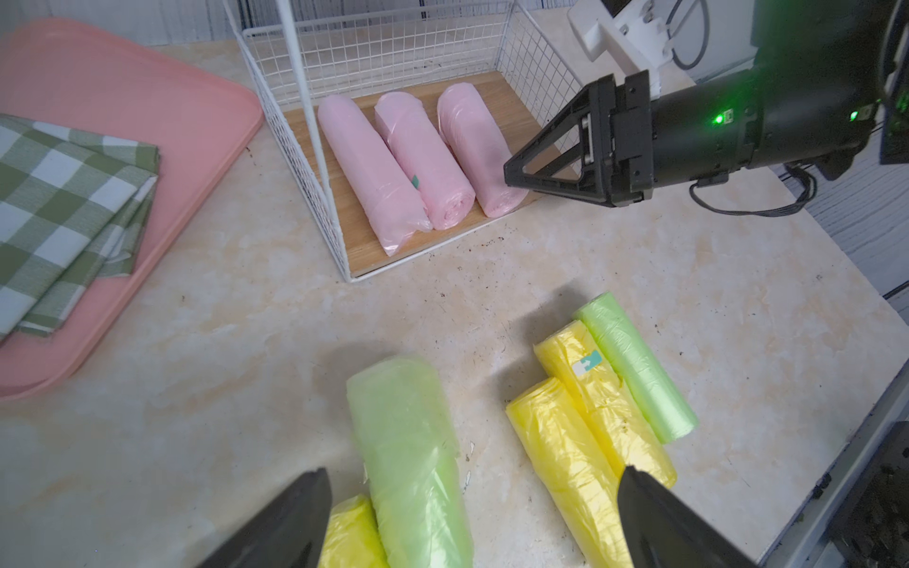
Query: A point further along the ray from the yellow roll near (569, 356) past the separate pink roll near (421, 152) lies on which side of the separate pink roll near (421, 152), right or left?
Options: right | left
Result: left
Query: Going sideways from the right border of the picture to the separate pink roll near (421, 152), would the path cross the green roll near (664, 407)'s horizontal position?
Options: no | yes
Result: yes
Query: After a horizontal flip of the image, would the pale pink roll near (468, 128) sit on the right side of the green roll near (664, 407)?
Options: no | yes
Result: yes
